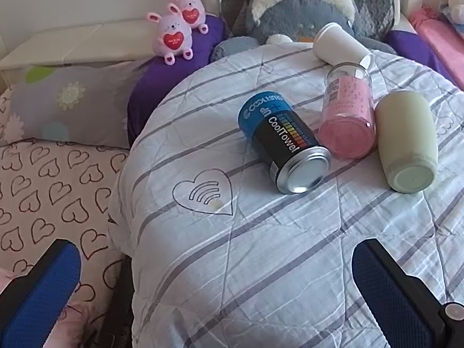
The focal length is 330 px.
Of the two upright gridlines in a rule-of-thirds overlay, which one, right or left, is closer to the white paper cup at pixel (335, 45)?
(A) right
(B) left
(A) right
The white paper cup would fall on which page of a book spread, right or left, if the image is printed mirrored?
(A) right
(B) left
(B) left
